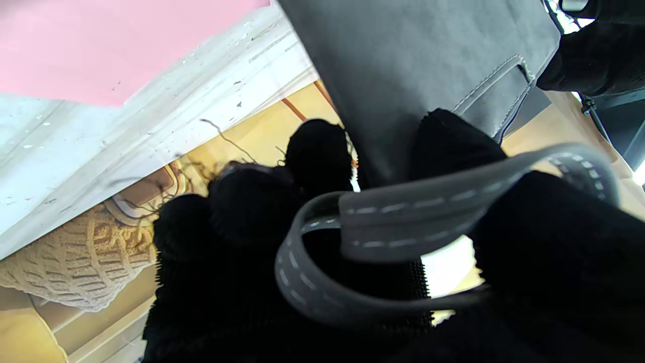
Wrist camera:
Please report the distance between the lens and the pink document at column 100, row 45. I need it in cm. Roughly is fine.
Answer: ~17 centimetres.
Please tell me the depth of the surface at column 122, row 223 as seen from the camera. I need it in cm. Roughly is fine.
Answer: ~48 centimetres.
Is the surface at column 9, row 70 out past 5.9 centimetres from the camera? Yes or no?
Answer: Yes.
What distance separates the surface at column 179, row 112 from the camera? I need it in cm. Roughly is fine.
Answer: ~34 centimetres.
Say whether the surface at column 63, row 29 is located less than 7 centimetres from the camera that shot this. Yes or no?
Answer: No.
